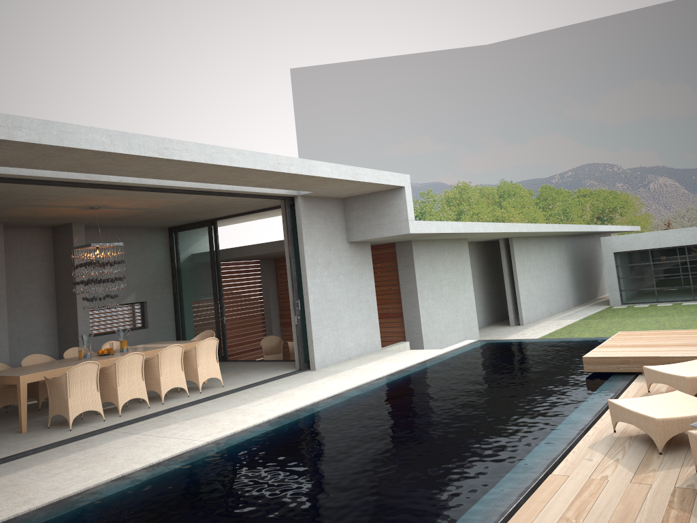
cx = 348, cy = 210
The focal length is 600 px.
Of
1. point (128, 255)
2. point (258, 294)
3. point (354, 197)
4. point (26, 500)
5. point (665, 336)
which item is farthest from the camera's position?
point (258, 294)

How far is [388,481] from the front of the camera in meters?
4.92

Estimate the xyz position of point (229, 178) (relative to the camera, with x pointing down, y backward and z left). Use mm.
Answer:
(-482, -8815, 1751)

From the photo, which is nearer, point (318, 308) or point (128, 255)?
point (318, 308)

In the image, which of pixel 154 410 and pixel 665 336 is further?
pixel 665 336

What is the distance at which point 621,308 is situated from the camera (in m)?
23.1

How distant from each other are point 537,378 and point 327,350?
171 inches

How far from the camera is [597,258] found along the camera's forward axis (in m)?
29.9

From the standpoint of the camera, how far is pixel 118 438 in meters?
7.35

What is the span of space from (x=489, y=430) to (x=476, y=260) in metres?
15.7

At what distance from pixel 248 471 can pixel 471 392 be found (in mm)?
3462

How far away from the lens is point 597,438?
17.9 feet

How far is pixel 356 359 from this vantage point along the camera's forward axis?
1189 centimetres

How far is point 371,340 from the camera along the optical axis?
12701mm

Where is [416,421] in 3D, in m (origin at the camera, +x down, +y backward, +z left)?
(2.35, -6.71, -0.76)

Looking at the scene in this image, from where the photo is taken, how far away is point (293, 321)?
11.4 m

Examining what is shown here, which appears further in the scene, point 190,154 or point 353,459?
point 190,154

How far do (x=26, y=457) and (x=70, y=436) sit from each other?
78cm

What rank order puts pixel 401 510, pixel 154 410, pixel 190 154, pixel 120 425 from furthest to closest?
pixel 154 410, pixel 120 425, pixel 190 154, pixel 401 510

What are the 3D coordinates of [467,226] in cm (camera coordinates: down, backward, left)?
(36, -1391, -276)

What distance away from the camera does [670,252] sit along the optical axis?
76.0 ft

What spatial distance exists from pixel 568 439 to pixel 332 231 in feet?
23.6

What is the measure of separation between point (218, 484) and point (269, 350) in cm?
1046
